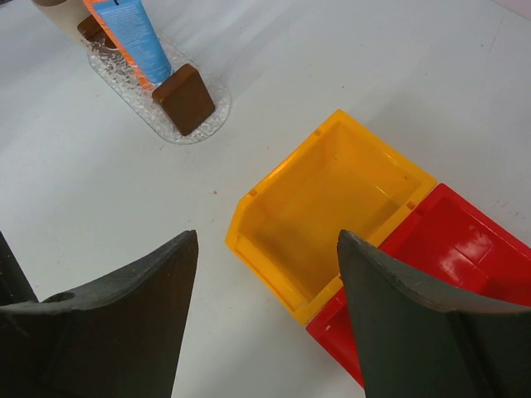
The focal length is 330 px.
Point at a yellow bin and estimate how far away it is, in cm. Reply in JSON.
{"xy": [343, 180], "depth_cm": 38.3}
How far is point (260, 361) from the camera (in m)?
0.334
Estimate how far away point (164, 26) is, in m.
0.516
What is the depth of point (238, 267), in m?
0.370
